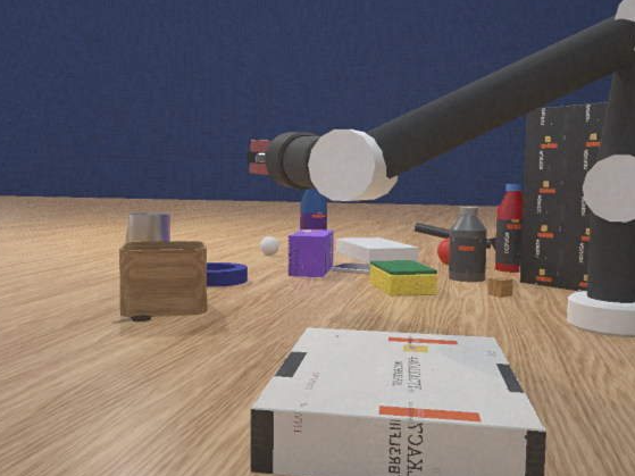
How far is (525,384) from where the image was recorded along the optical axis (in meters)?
0.50

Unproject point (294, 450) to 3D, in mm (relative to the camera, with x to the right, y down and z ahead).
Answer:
(-13, 121, 337)

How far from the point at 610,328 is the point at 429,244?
0.94 meters

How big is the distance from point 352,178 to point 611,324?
335 mm

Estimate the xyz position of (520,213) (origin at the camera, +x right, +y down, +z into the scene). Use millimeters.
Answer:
(382, -47, 1107)

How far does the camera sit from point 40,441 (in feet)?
1.24

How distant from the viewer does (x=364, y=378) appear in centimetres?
39.0

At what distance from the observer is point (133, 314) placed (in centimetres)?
71.8

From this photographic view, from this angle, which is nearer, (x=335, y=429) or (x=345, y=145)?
(x=335, y=429)

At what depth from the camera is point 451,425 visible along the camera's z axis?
32.2 cm

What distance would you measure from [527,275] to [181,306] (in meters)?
0.59

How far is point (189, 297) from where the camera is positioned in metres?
0.73

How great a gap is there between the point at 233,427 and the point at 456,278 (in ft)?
2.24

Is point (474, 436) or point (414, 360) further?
point (414, 360)

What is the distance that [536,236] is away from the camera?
97.9 cm

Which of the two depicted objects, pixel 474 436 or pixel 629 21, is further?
pixel 629 21

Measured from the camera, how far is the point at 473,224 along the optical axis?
100.3cm
